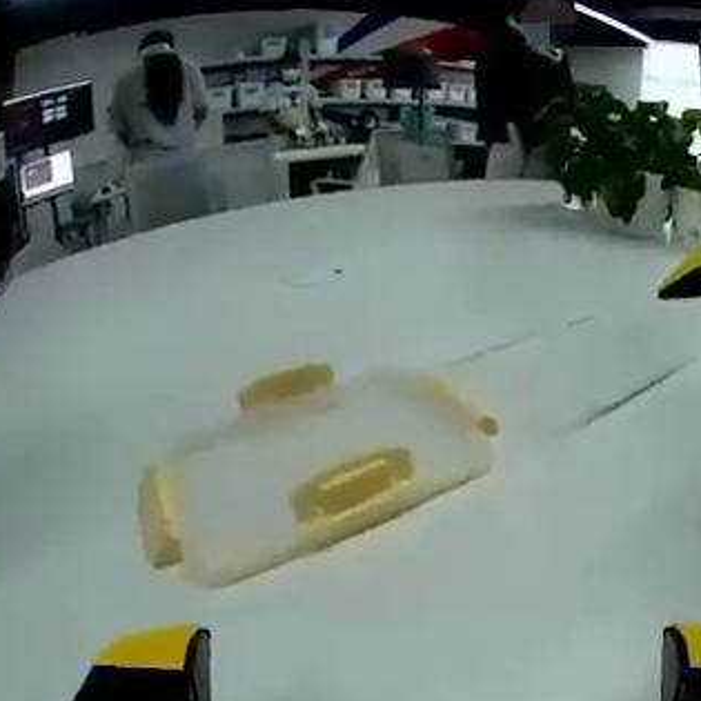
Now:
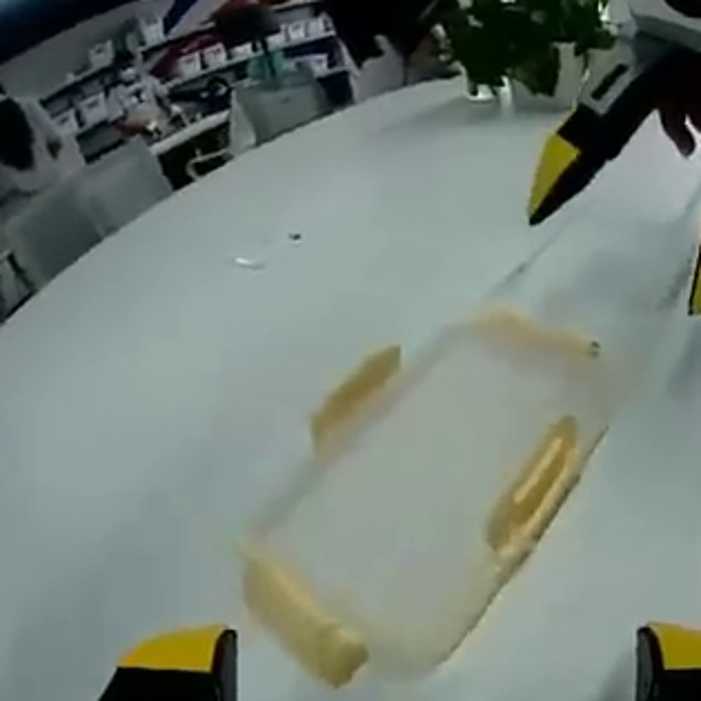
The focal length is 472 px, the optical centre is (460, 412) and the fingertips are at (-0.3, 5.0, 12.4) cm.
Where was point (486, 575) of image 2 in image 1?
[292, 543]
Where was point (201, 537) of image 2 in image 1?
[136, 448]
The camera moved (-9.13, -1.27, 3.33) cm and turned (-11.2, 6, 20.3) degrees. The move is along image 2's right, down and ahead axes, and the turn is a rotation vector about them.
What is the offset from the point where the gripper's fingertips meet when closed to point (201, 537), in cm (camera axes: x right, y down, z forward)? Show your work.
Match in image 1: (136, 448)
Lens distortion: too large to triangulate
Depth by eye ≈ 20.9 cm
Right of the camera ≈ -13.3 cm
Down from the camera ≈ 6.4 cm
Offset = (right, down, depth) - fingertips = (-13.3, 6.4, 20.9) - (-0.3, 5.0, 12.4) = (-13.0, 1.4, 8.5) cm
Between the fingers? no
